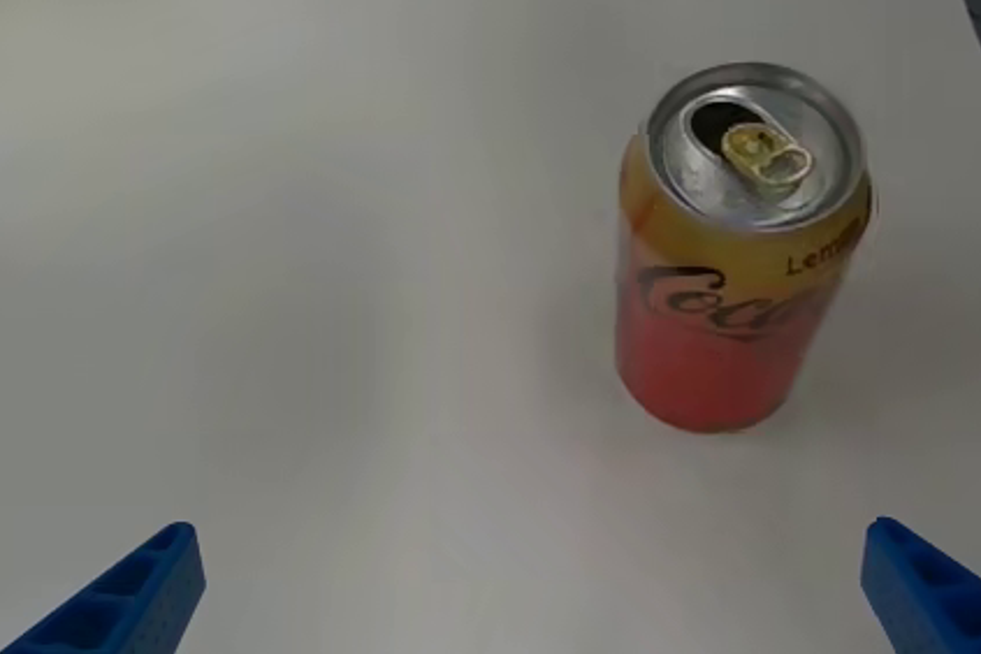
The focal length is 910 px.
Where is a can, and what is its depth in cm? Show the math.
Location: (740, 251)
Endpoints: (620, 244), (854, 251)
Size in pixels = sqrt((854 - 620)**2 + (251 - 244)**2) = 234 px
Physical size ~ 6.1 cm
Depth = focal length * physical size / size in pixels = 910 * 6.1 / 234 = 23.7 cm
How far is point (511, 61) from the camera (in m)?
0.41
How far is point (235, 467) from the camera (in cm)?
32.1
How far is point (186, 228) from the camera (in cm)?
37.7
